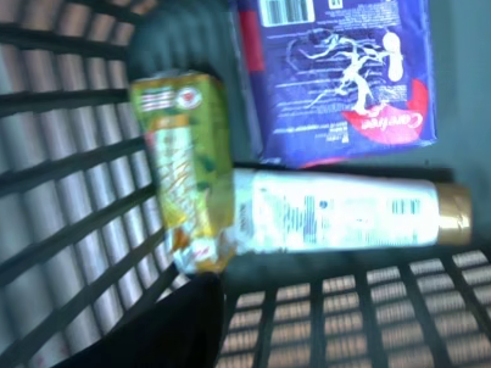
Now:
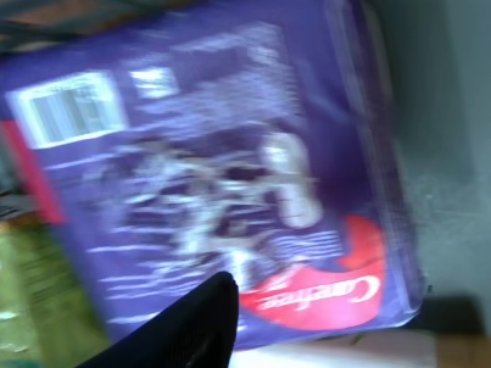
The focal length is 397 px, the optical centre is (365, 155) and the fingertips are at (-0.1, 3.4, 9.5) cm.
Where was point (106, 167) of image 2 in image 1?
[303, 38]
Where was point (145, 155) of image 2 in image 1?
[326, 33]
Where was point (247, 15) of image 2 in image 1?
out of view
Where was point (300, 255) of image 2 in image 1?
[386, 99]
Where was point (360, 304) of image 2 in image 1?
[412, 129]
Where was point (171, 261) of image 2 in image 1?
[330, 89]
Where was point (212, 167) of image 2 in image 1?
[357, 44]
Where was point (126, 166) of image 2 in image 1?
[313, 38]
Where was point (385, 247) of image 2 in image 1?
[427, 99]
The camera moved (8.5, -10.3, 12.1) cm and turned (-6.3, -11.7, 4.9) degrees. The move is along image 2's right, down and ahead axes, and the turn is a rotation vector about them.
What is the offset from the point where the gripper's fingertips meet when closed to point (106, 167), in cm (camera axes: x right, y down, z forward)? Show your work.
In image 1: (303, 38)
Lens distortion: small
With the camera's turn undone = (303, 38) rotated by (6.3, 11.7, -4.9) degrees = (372, -7)
Disparity in x = 372 - 106 = 266 px
Pixels from centre = 372 - 365 = 7 px
Depth = (focal length * move right - pixels from centre * move ahead) / disparity = (397 * 8.5 - 7 * 12.1) / 266 = (3374.5 - 84.7) / 266 = 3289.8 / 266 = 12.4 cm
Right of the camera = (x - centre x) * depth / focal length = (106 - 365) * 12.4 / 397 = -8.1 cm
Down from the camera = (y - centre y) * depth / focal length = (167 - 155) * 12.4 / 397 = 0.4 cm
Offset = (right, down, depth) - fingertips = (-8.1, 0.4, 12.4) - (-0.1, 3.4, 9.5) = (-8.0, -3.0, 2.9) cm
Between the fingers? no
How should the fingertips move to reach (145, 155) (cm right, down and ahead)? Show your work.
In image 1: (326, 33)
Lens distortion: small
With the camera's turn undone = (326, 33) rotated by (6.3, 11.7, -4.9) degrees = (395, -16)
Disparity in x = 395 - 145 = 250 px
Pixels from centre = 395 - 365 = 30 px
Depth = (focal length * move right - pixels from centre * move ahead) / disparity = (397 * 8.5 - 30 * 12.1) / 250 = (3374.5 - 363) / 250 = 3011.5 / 250 = 12.0 cm
Right of the camera = (x - centre x) * depth / focal length = (145 - 365) * 12.0 / 397 = -6.6 cm
Down from the camera = (y - centre y) * depth / focal length = (155 - 155) * 12.0 / 397 = 0.0 cm
Offset = (right, down, depth) - fingertips = (-6.6, 0.0, 12.0) - (-0.1, 3.4, 9.5) = (-6.5, -3.4, 2.5) cm
Between the fingers? no
